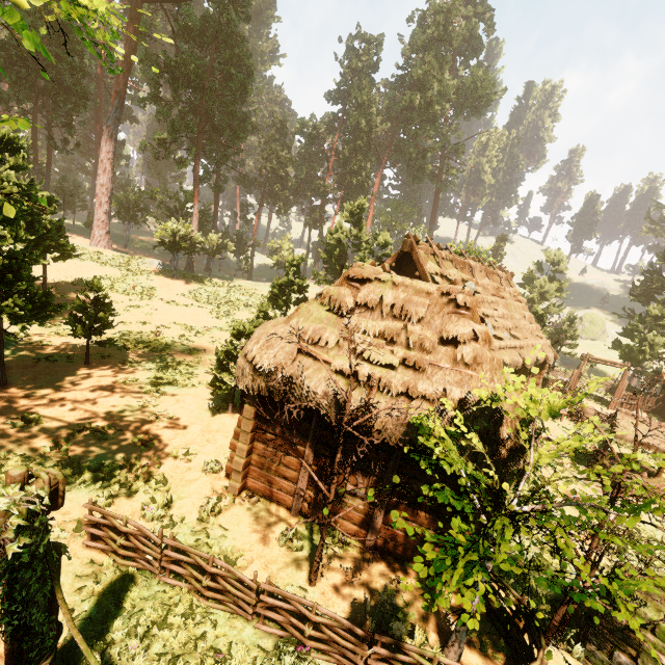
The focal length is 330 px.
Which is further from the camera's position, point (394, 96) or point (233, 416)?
point (394, 96)

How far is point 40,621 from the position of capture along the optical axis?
390 centimetres

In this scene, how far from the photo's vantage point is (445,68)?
166 ft

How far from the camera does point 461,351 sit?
7418 millimetres

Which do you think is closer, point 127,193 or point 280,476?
point 280,476

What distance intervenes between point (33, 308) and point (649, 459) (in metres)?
27.9

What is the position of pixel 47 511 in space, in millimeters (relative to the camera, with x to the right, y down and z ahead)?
(-3009, 1891, 3508)

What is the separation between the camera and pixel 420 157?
52750 millimetres

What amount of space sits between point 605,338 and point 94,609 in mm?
78475

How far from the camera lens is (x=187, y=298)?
94.8ft

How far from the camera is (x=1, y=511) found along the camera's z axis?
3.07m

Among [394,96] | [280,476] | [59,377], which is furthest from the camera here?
[394,96]

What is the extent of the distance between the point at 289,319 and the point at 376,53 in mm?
56683

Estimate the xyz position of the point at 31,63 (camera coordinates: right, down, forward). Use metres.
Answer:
(-30.36, -27.11, 33.56)

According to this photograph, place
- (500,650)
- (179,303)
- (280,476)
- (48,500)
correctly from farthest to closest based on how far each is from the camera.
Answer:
(179,303)
(280,476)
(500,650)
(48,500)

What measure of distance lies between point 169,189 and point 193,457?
6119 centimetres

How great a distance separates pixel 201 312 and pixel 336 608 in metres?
22.8

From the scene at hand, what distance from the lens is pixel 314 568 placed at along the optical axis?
6730mm

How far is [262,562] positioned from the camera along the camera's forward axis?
7.18 m

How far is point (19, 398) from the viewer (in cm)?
1095

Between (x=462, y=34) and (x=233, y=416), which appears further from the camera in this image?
(x=462, y=34)

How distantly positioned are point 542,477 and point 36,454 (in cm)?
1673

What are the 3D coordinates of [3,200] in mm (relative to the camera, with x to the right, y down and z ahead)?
(-9690, -3903, 9797)
